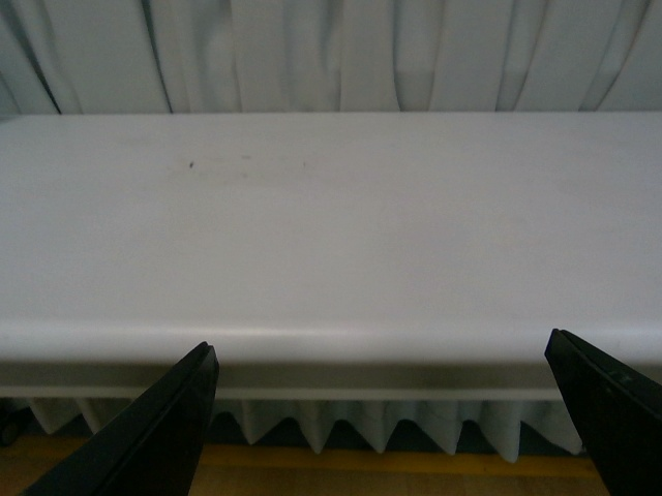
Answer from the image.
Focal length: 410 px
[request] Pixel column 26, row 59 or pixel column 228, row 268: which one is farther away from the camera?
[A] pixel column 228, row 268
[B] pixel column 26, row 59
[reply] [B]
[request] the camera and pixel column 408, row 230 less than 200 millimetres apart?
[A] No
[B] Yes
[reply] [A]
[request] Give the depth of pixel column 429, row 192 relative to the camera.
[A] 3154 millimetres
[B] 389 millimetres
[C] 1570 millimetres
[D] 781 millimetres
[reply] [B]
